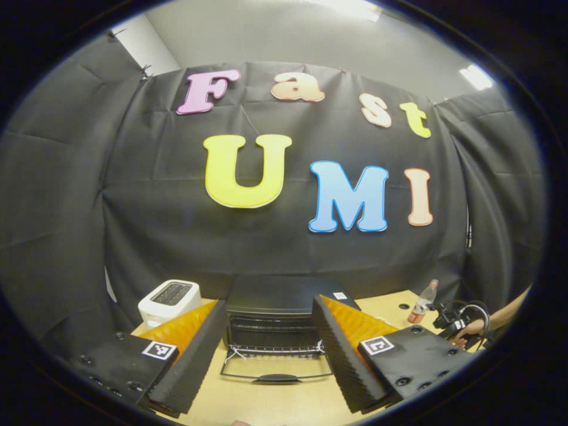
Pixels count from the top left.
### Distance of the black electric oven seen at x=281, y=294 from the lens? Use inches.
About 18.5 inches

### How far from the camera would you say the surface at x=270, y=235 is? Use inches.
About 28.1 inches

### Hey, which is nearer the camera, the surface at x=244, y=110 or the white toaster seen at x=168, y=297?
The white toaster seen at x=168, y=297

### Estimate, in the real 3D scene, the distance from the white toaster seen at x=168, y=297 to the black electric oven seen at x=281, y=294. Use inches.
About 13.0 inches

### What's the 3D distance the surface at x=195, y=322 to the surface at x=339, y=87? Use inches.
About 42.7 inches

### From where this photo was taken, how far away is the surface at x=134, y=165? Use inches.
About 24.2 inches

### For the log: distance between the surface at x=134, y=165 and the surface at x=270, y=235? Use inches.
About 27.2 inches

